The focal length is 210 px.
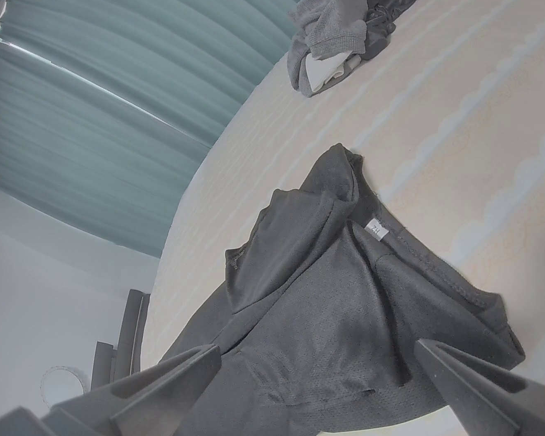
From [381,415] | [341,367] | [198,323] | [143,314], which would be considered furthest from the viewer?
[143,314]

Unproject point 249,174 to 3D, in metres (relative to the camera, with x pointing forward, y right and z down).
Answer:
(0.454, -0.049, -0.092)

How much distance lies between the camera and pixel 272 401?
144 mm

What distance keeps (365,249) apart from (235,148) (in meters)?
0.649

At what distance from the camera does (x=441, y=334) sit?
3.17 inches

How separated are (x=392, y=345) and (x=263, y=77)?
1681 millimetres

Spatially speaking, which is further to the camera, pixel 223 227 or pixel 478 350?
pixel 223 227

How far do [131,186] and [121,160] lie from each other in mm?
266

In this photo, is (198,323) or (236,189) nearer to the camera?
(198,323)

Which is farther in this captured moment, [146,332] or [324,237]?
[146,332]

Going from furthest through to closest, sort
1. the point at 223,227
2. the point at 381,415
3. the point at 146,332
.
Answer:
the point at 146,332 > the point at 223,227 > the point at 381,415

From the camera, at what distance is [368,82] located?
0.245 m

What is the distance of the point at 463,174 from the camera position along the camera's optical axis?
0.107 meters

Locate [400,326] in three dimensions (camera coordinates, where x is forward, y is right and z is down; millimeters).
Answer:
(101, 74, 64)

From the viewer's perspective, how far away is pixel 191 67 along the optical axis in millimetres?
1307

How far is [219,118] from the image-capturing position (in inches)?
62.26

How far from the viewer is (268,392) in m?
0.151

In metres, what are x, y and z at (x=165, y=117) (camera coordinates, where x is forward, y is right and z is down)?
(1.526, -0.836, -0.766)

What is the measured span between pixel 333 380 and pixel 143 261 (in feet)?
9.336

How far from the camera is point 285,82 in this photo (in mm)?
613

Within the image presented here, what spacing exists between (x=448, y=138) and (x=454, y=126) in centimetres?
1.4

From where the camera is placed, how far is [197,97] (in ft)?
4.770

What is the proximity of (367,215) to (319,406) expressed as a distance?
5.90 inches
